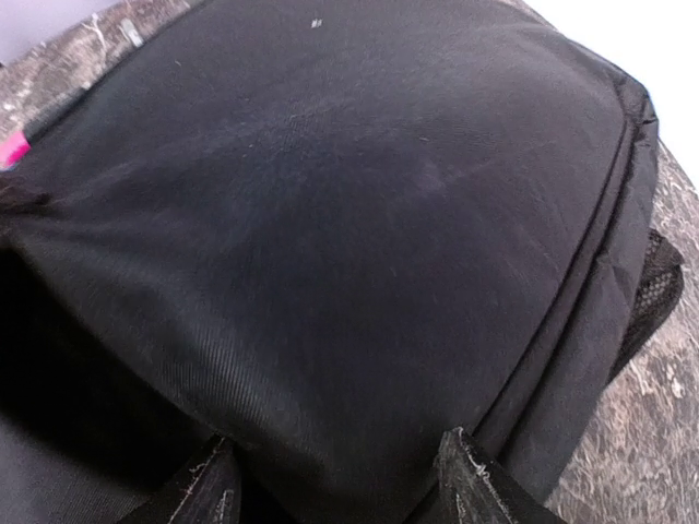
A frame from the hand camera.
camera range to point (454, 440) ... 90 mm
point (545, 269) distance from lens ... 149 mm
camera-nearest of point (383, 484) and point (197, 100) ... point (383, 484)
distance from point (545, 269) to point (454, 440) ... 96 mm
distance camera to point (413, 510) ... 104 mm
